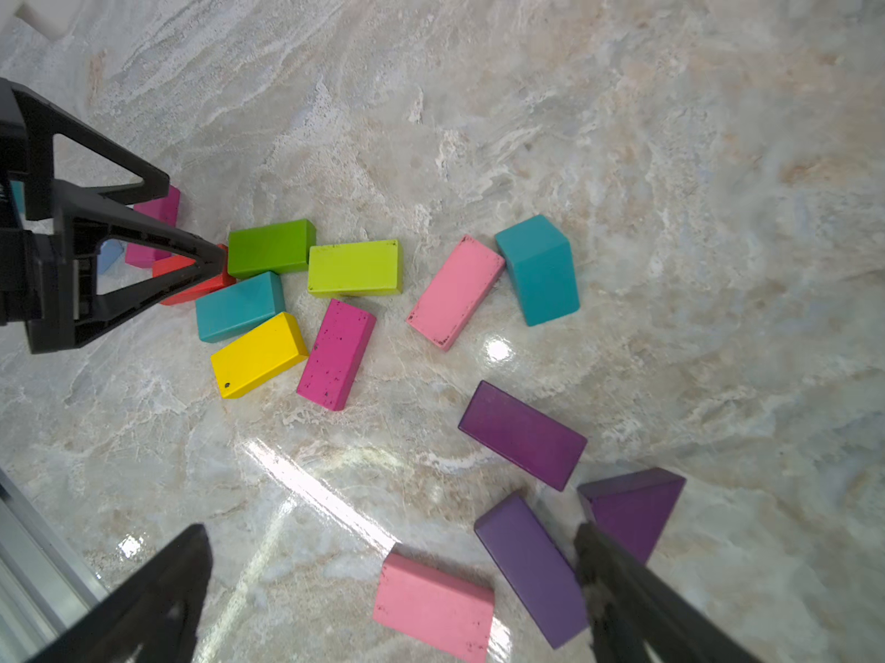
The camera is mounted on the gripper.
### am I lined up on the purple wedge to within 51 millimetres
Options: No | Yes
No

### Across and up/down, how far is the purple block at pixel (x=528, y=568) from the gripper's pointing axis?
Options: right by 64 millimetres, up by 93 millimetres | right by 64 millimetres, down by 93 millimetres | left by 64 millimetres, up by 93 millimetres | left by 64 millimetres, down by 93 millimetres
right by 64 millimetres, down by 93 millimetres

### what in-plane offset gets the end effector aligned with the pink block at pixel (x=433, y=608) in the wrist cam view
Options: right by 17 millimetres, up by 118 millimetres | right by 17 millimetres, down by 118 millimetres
right by 17 millimetres, down by 118 millimetres

